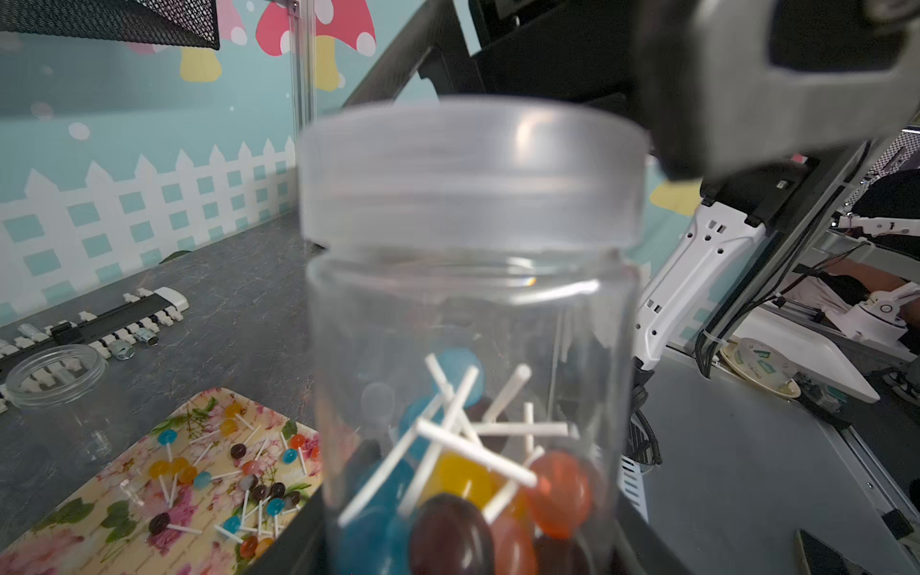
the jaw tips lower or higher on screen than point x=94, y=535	higher
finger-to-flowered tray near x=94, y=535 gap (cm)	40.5
